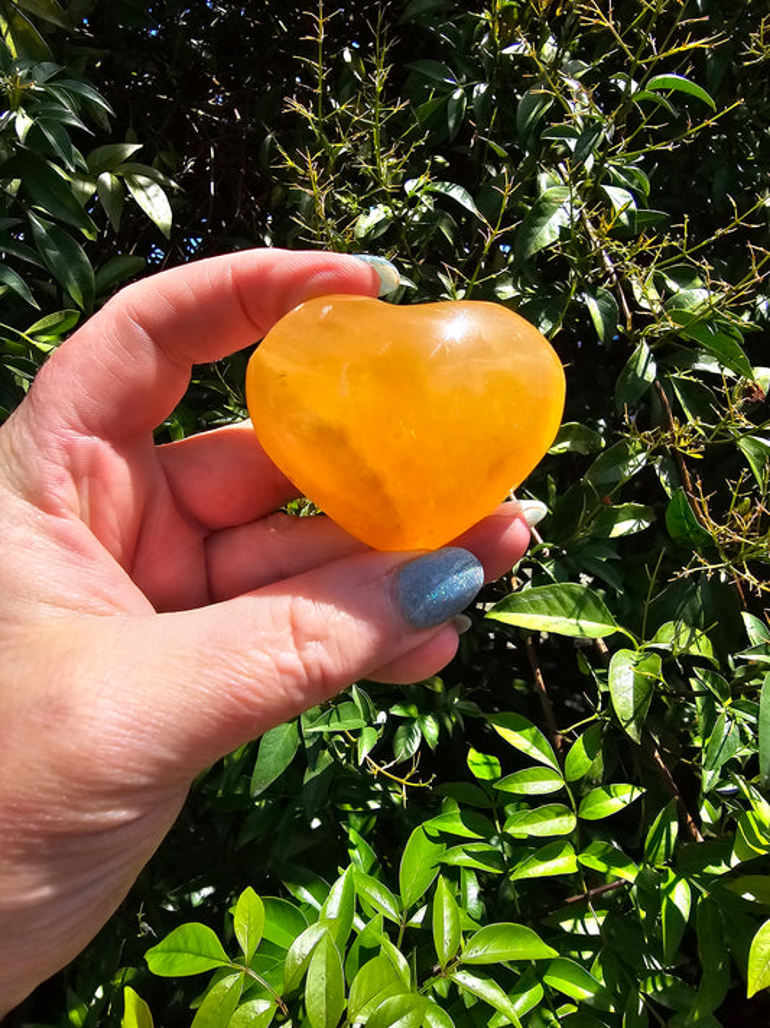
Give me the width of the honey calcite heart, please. (in cm) Tell me briefly. -> 5.9 cm wide.
